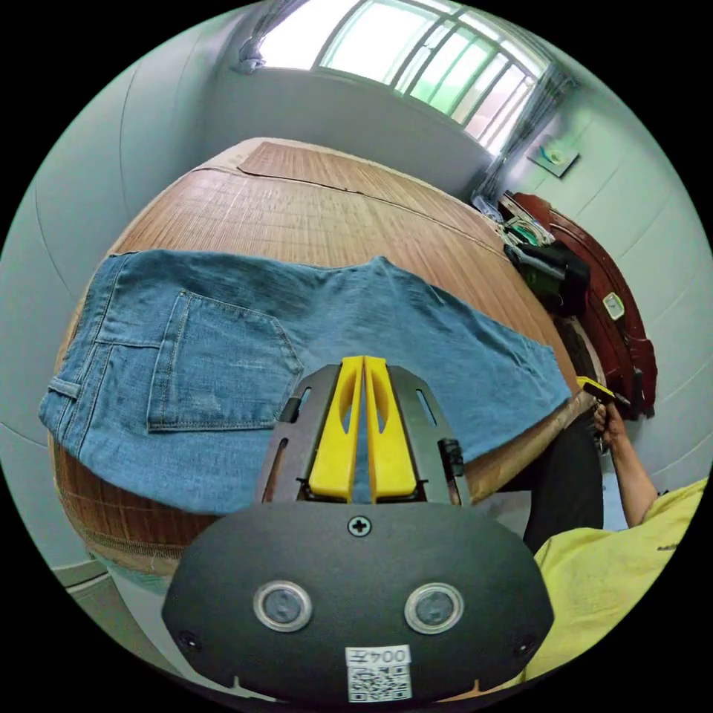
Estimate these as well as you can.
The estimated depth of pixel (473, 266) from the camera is 23 inches.
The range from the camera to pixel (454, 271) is 20 inches.
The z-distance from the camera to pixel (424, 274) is 17 inches.
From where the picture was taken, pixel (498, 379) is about 14 inches away.
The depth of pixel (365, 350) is 11 inches.
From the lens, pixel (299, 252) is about 13 inches away.
